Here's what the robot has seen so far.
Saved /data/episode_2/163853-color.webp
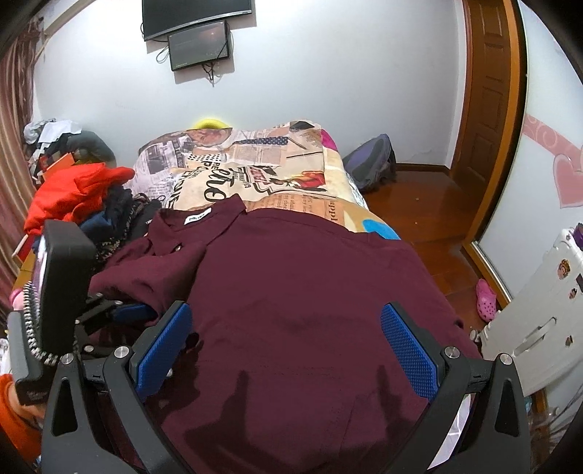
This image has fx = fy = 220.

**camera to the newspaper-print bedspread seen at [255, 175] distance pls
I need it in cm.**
60.8

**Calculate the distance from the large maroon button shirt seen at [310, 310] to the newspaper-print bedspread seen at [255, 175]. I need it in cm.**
48.2

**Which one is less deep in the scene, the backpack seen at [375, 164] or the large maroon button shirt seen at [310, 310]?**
large maroon button shirt

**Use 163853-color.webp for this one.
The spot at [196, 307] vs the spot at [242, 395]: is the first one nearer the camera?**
no

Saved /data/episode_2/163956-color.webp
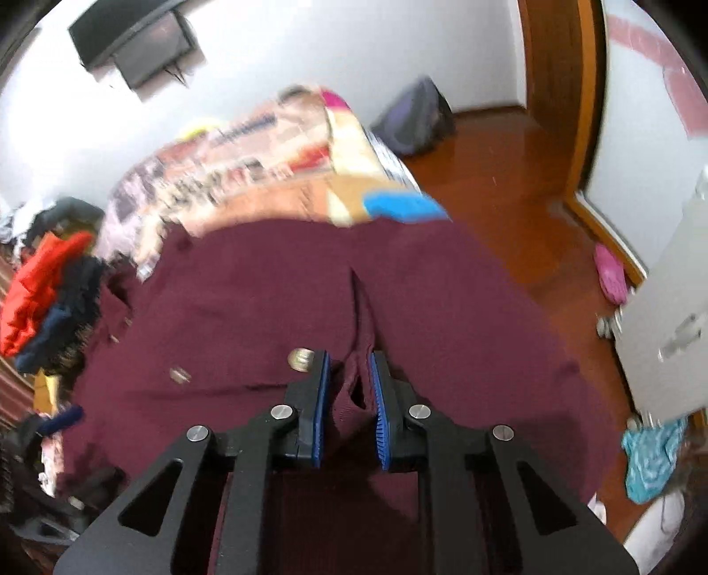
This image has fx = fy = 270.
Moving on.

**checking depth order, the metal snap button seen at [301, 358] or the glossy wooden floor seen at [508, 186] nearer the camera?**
metal snap button

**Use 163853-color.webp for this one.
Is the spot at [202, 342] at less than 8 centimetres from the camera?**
no

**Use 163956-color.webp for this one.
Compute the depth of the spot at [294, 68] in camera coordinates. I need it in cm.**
101.4

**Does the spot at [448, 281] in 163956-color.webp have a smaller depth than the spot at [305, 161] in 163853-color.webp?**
yes

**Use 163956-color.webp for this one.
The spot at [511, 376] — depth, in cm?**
12.4

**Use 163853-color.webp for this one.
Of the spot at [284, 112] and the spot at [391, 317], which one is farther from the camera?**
spot at [284, 112]

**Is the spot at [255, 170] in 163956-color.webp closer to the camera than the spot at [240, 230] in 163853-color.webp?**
no

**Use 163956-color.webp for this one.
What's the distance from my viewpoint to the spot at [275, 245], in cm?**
21.6

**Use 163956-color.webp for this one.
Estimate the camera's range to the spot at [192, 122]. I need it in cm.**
107.3

